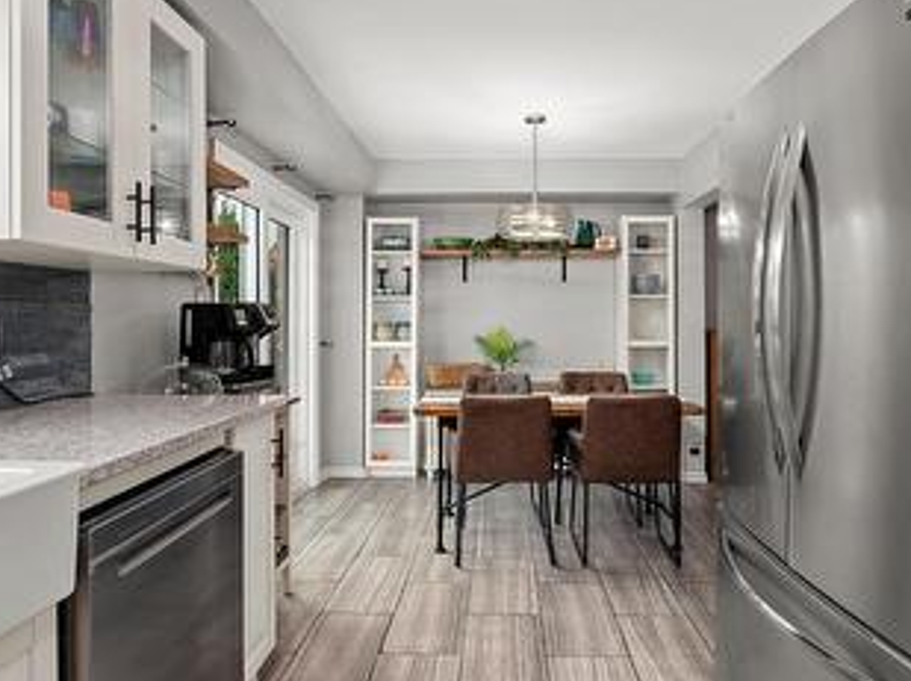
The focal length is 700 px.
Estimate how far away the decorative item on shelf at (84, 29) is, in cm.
171.8
